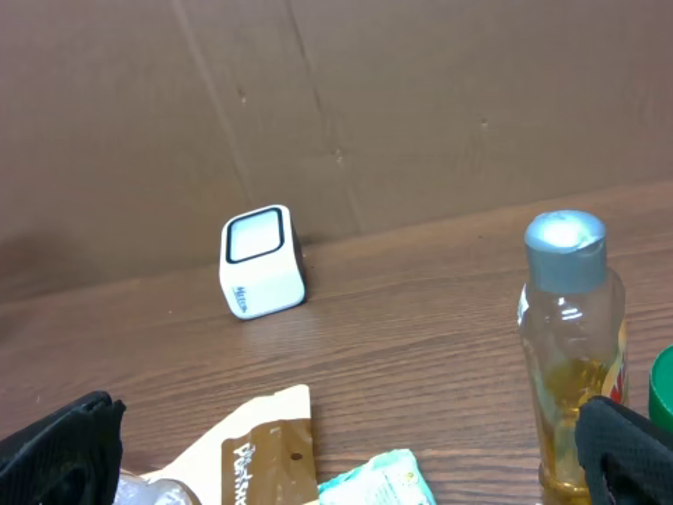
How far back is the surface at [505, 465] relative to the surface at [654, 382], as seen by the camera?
Looks like 2.9 inches.
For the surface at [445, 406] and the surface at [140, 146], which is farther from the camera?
The surface at [140, 146], by depth.
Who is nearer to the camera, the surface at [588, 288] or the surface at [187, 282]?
The surface at [588, 288] is closest.
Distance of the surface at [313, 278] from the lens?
Maybe 22.6 inches.
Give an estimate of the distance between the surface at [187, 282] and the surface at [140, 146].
They're about 8.2 inches apart.
